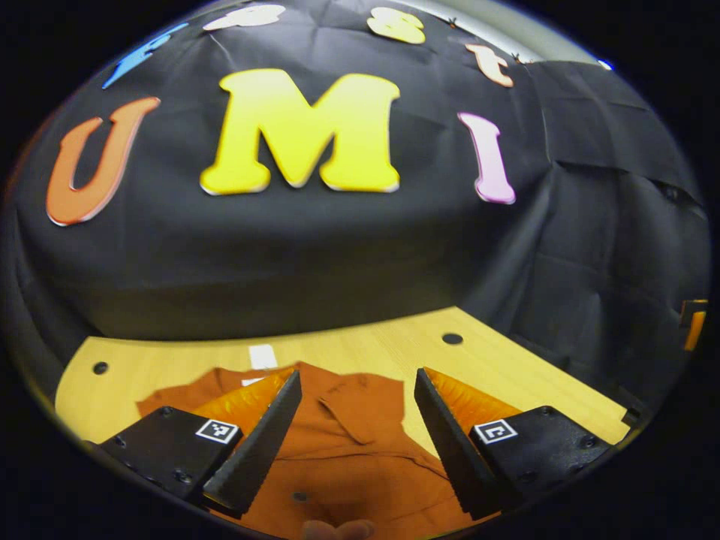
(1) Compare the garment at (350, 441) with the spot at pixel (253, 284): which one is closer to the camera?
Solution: The garment at (350, 441), it seems.
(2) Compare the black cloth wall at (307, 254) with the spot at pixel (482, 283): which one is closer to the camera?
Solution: The black cloth wall at (307, 254), it seems.
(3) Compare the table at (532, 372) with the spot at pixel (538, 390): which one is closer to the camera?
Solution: The spot at pixel (538, 390), it seems.
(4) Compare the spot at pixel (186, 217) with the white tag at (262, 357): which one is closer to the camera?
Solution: The spot at pixel (186, 217), it seems.
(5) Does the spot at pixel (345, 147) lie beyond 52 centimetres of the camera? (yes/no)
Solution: no
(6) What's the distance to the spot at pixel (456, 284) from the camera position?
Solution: It's 61.5 centimetres away.
